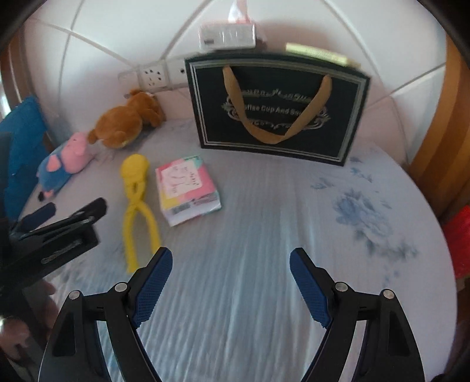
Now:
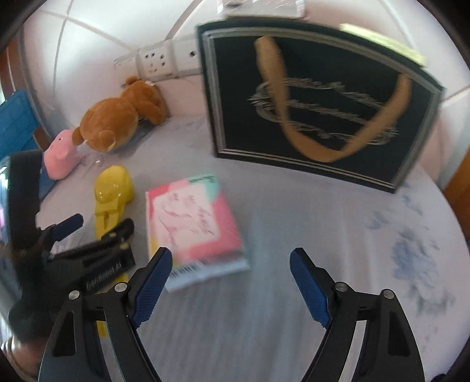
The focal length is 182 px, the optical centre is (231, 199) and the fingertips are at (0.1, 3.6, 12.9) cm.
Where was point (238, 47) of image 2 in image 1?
[211, 74]
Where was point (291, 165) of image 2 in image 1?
[253, 149]
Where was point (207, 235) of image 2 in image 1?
[195, 185]
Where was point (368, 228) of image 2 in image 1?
[313, 188]
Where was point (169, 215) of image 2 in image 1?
[172, 178]
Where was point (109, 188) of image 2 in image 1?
[135, 167]
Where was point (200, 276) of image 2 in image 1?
[191, 213]
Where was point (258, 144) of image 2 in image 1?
[229, 137]
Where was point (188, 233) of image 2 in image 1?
[183, 185]
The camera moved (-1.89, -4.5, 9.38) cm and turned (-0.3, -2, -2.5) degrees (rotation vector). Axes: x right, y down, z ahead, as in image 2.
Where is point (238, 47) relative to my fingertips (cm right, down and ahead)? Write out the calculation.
Match in image 1: (211, 74)
Lens distortion: too large to triangulate
Depth ≈ 12.4 cm
Right of the camera ≈ 0.6 cm
Down from the camera ≈ -14.1 cm
Offset = (right, down, depth) - fingertips = (0.6, -14.1, 12.4) - (0.1, 3.6, 12.9) = (0.5, -17.7, -0.5) cm
Between the fingers? no
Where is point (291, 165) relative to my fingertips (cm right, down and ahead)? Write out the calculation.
Match in image 1: (253, 149)
Lens distortion: small
With the camera's turn undone = (253, 149) rotated by (0.3, 2, 2.5) degrees = (262, 149)
Disparity in x = 262 - 291 = -29 px
Pixels from centre = 262 - 231 = 31 px
Depth = (focal length × move right - pixels from centre × move ahead) / disparity = (182 × (-1.89) - 31 × 9.38) / (-29) = (-343.98 - 290.78) / (-29) = -634.76 / (-29) = 21.9 cm
Right of the camera ≈ 7.6 cm
Down from the camera ≈ -4.4 cm
Offset = (right, down, depth) - fingertips = (7.6, -4.4, 21.9) - (0.1, 3.6, 12.9) = (7.5, -8.0, 9.0) cm
Between the fingers? no
